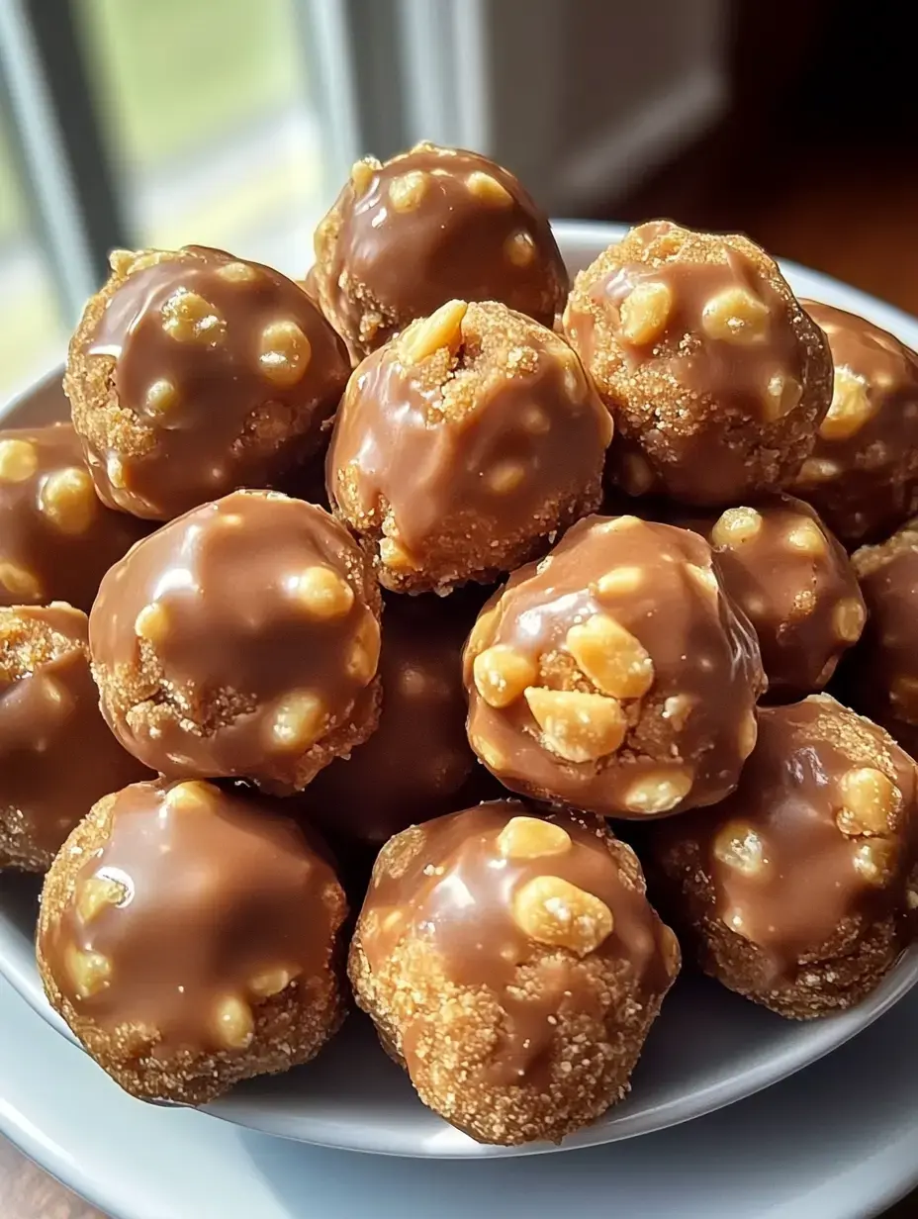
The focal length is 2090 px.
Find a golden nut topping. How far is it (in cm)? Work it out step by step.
Location: (577, 723)
Endpoints: (525, 700), (623, 739)
Size in pixels = √((623 − 525)² + (739 − 700)²) = 105 px
Real size ≈ 1.2 cm
Distance from the camera = focal length × real size / size in pixels = 2090 × 1.2 / 105 = 23.9 cm
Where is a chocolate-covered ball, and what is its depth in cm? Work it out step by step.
Location: (510, 968)
Endpoints: (467, 809), (562, 1136)
Size in pixels = √((562 − 467)² + (1136 − 809)²) = 341 px
Real size ≈ 3.8 cm
Distance from the camera = focal length × real size / size in pixels = 2090 × 3.8 / 341 = 23.3 cm
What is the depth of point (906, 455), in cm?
27.6
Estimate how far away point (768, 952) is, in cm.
24.2
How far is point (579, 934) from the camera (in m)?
0.229
